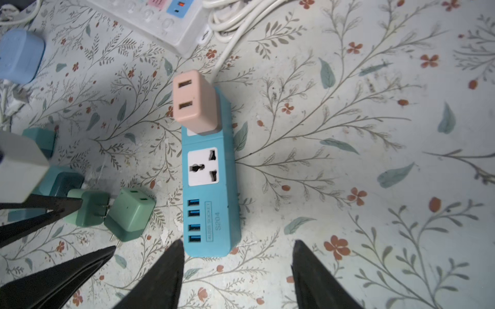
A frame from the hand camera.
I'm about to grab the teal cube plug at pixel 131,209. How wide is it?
4.5 cm
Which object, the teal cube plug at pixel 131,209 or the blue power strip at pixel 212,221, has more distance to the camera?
The teal cube plug
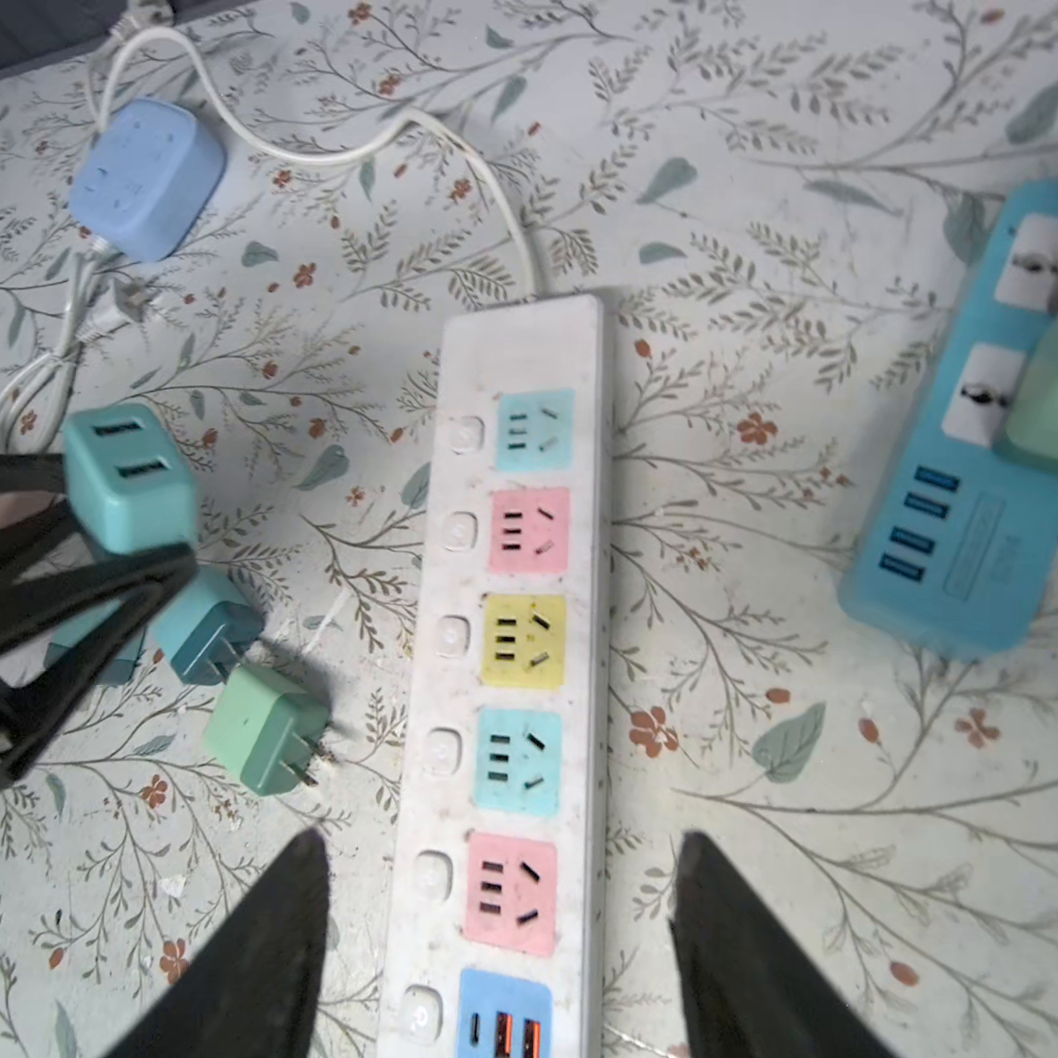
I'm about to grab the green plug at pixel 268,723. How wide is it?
5.1 cm
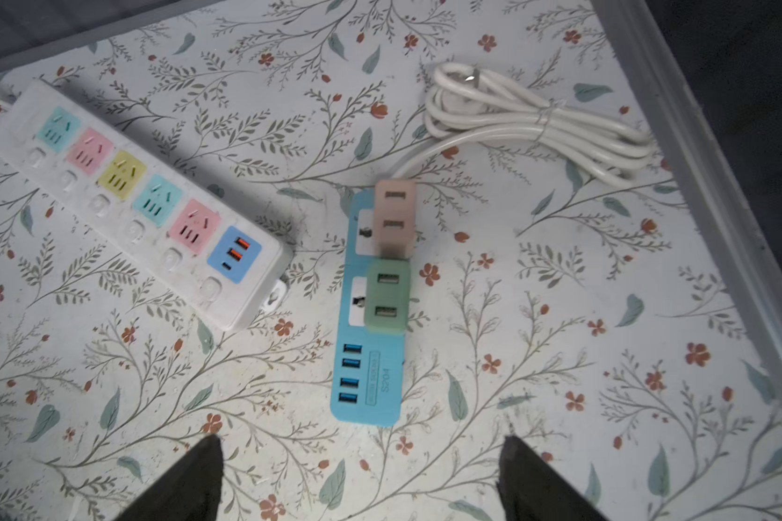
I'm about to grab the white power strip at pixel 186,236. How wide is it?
7.5 cm
